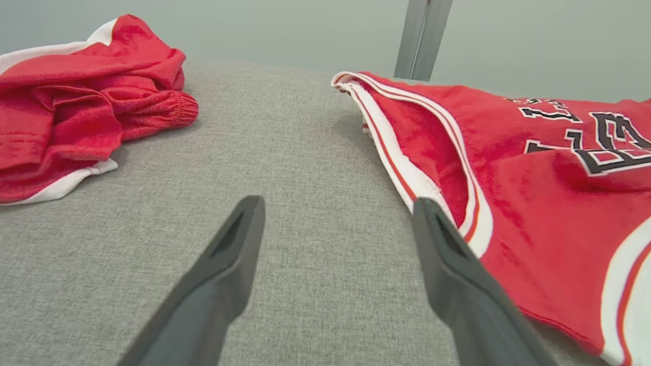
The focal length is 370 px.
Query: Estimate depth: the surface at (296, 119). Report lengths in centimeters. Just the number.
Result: 30.5
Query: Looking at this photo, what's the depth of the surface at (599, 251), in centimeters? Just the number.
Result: 20.6
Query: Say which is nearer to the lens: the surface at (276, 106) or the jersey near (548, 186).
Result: jersey near (548, 186)
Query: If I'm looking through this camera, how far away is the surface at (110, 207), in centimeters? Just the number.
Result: 21.5
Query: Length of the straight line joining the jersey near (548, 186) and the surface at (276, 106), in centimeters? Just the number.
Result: 21.7
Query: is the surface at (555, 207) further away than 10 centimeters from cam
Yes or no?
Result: yes
